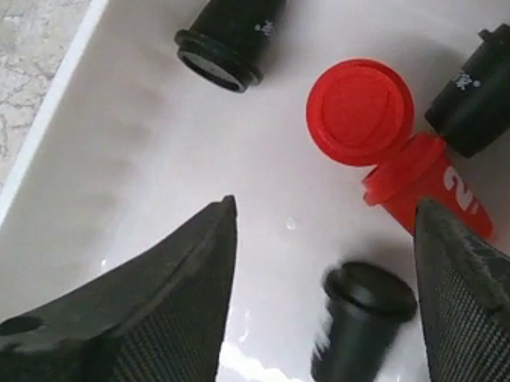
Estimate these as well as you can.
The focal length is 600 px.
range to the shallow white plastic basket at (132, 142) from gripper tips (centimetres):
11.8
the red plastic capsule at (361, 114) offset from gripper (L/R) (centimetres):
right 1.5
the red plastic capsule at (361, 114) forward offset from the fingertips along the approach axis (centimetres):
5.3
